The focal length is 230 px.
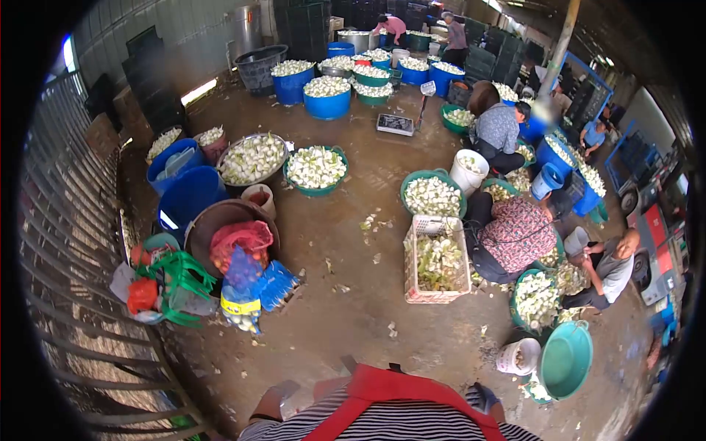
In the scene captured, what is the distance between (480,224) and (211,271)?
5.579ft

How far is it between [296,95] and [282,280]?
223.5 cm

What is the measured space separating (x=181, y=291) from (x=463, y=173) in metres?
1.99

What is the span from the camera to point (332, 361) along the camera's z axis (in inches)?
45.25

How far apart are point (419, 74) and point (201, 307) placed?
3.81m

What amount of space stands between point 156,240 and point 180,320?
1.666 feet

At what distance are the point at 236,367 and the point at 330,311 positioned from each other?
2.508 feet

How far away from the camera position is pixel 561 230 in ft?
5.14

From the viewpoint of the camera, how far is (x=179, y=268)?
33.41 inches

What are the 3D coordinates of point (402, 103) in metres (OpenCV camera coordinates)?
(0.616, -1.725, 2.901)

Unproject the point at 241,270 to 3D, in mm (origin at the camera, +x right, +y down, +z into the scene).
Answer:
(-672, 269, 1134)

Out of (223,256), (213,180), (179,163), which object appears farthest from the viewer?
(179,163)

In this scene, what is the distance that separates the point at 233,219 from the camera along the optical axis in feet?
4.17

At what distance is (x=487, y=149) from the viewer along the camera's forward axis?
1.67 meters

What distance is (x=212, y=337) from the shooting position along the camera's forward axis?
115.9 cm

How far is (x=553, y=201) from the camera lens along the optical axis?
2.792 ft

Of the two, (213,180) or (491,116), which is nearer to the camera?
(213,180)

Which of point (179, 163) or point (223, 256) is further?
point (179, 163)

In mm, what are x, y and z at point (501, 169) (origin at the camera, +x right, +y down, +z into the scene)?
(1356, -515, 1806)

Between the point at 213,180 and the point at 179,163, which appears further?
the point at 179,163

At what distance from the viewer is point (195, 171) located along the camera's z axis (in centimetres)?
123.8

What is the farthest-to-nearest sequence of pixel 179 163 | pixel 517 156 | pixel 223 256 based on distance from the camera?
1. pixel 517 156
2. pixel 179 163
3. pixel 223 256

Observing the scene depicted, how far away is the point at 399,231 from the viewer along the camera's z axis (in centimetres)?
164.3
